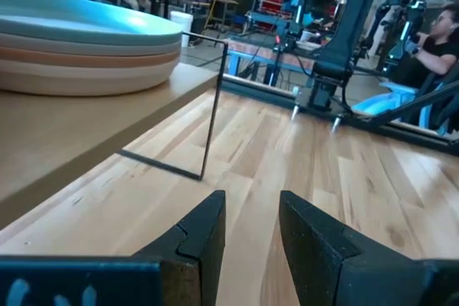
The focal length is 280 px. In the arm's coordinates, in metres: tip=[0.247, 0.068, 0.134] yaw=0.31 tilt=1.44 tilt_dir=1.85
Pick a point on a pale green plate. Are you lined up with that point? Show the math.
Pale green plate: at (69, 51)
Spot straight below the gripper: below the image
Gap right in the image ≈ -0.105 m
Gap up in the image ≈ 0.068 m
Image right, in the arm's axes = (cos(yaw), sin(yaw)) = (cos(0.31), sin(0.31)) = (0.952, 0.305)
Image up, in the arm's axes = (-sin(yaw), cos(yaw)) = (-0.305, 0.952)
Move = gap right × image right + gap up × image up = -0.105 × (0.952, 0.305) + 0.068 × (-0.305, 0.952) = (-0.121, 0.033) m
Target = tip + move = (0.247, 0.068) + (-0.121, 0.033) = (0.126, 0.101) m
Distance to move = √((-0.121)² + 0.033²) = 0.125 m
Lined up (within 0.02 m)? 0.125 ≥ 0.02, so no
